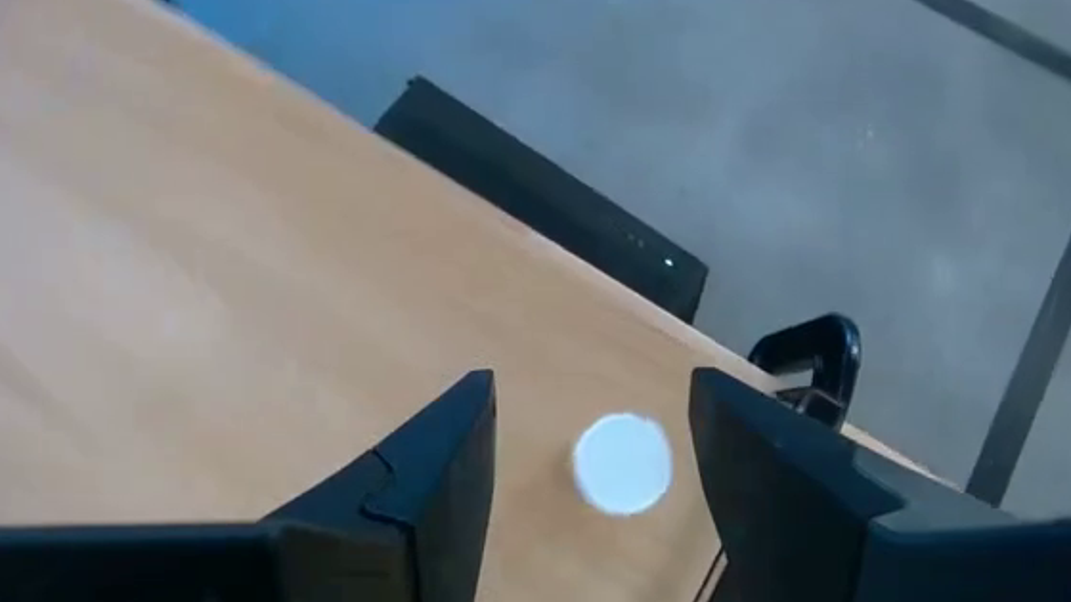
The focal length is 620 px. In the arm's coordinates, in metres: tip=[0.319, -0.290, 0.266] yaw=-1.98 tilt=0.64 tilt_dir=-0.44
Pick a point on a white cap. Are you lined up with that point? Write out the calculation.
White cap: pixel (622, 450)
Where the gripper would land if lowered straight down: (565, 430)
Error right in the picture ≈ 0.012 m
Error up in the picture ≈ -0.008 m
Picture right, in the arm's axes = (cos(yaw), sin(yaw)) = (cos(-1.98), sin(-1.98)) = (-0.398, -0.917)
Picture up, in the arm's axes = (-sin(yaw), cos(yaw)) = (0.917, -0.398)
Move = error right × picture right + error up × picture up = 0.012 × (-0.398, -0.917) + (-0.008) × (0.917, -0.398) = (-0.012, -0.008) m
Target = tip + move = (0.319, -0.290) + (-0.012, -0.008) = (0.307, -0.298) m
Length of the move = √((-0.012)² + (-0.008)²) = 0.014 m
Lined up (within 0.02 m)? 0.014 < 0.02, so yes
